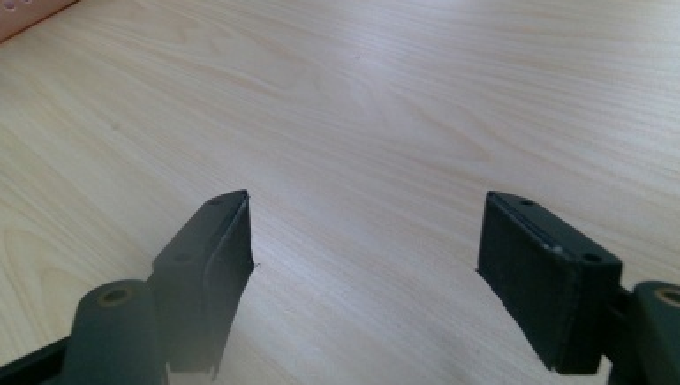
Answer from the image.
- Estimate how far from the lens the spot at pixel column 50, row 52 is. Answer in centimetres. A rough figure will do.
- 31 cm.
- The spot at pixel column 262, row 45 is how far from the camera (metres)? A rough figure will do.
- 0.28 m.
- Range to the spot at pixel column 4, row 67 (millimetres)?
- 307 mm.
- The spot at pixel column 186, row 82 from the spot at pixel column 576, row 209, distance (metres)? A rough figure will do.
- 0.24 m.
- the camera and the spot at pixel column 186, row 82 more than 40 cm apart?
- No.
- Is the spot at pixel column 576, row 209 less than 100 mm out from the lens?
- No.
